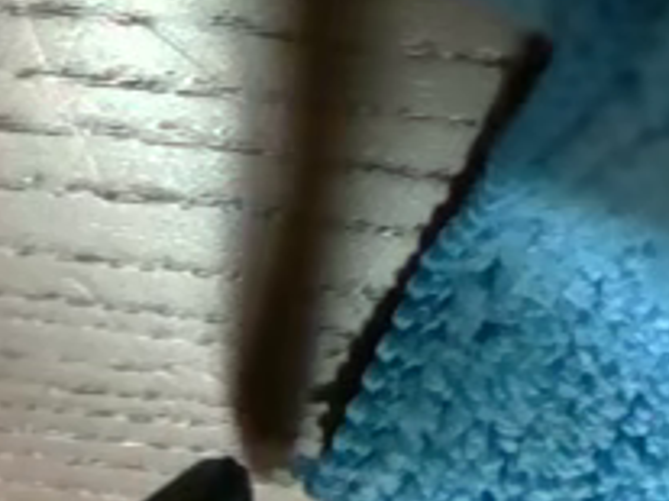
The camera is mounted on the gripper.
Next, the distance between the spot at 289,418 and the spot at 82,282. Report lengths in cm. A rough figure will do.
2 centimeters.
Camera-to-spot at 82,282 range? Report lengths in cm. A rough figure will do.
10 centimeters.
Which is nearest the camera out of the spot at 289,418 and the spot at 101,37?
The spot at 101,37.
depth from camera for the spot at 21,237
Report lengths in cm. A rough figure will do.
10 centimeters.
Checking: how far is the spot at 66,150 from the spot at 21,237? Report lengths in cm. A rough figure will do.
1 centimeter.
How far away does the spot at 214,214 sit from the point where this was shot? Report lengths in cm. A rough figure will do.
9 centimeters.
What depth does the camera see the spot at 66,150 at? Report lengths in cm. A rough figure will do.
9 centimeters.
